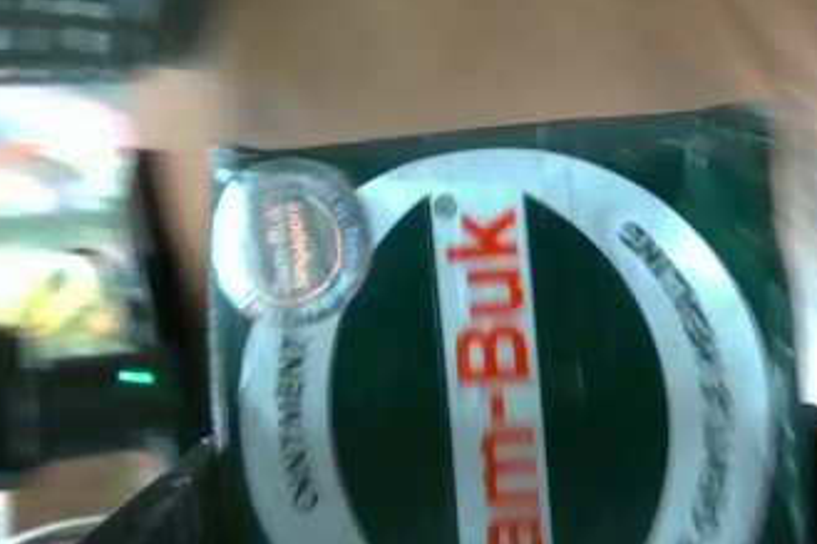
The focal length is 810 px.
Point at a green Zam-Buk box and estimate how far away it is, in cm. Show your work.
Position in the image: (510, 408)
Opposite edges: (218, 421), (792, 373)
Size in the image = √((792 - 218)² + (421 - 373)²) = 576 px
Actual size ≈ 5.6 cm
Distance = focal length · actual size / size in the image = 810 · 5.6 / 576 = 7.9 cm
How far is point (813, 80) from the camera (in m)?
0.168
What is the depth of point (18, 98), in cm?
106.1
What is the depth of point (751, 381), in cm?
7.6
